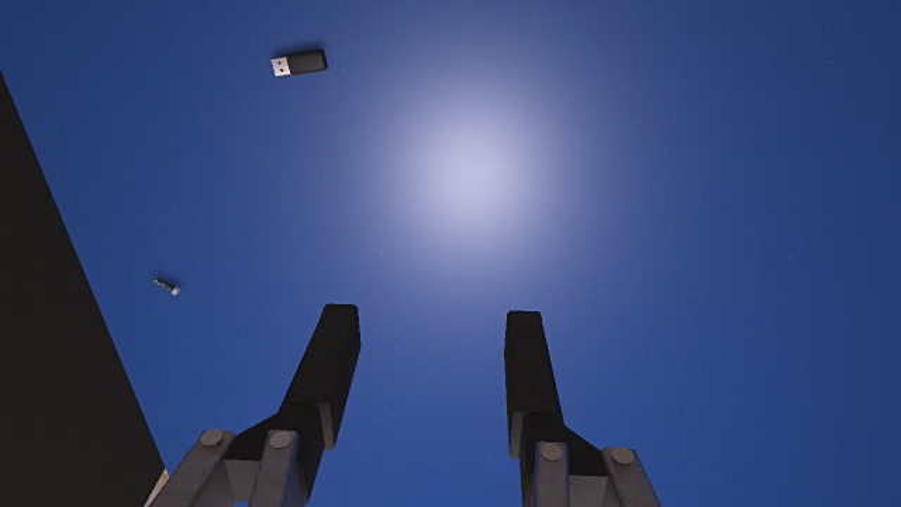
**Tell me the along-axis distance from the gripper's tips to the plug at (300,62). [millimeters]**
283 millimeters in the pointing direction.

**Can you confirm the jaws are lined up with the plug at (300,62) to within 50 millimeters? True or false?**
False.

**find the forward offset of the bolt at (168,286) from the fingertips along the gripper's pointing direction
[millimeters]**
The bolt at (168,286) is 286 millimeters ahead.

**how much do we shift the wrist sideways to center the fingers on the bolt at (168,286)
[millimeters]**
259 millimeters left, approximately.

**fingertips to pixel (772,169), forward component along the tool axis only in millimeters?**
Looks like 289 millimeters.

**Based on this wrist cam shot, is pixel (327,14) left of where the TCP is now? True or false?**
True.

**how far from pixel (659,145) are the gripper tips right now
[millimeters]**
Something like 330 millimeters.

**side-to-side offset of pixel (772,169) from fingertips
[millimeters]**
Something like 237 millimeters right.

